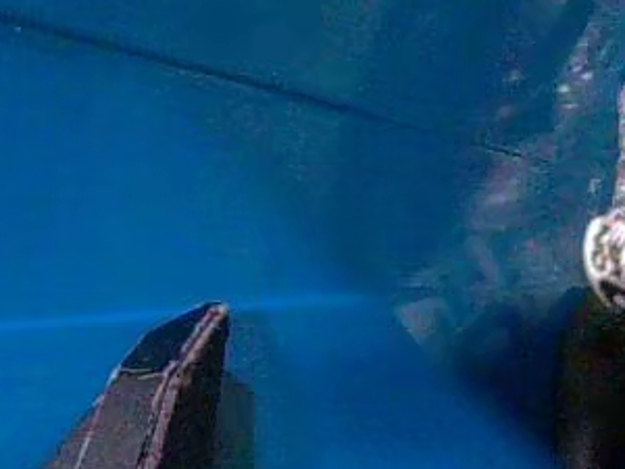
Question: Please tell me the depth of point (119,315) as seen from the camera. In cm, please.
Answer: 13.0 cm.

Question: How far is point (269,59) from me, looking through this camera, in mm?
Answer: 168 mm.

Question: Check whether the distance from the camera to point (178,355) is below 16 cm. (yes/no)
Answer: Yes.

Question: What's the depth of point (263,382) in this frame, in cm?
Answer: 14.4 cm.

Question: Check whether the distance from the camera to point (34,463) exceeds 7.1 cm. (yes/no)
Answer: Yes.

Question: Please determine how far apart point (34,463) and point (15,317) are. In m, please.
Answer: 0.021 m.

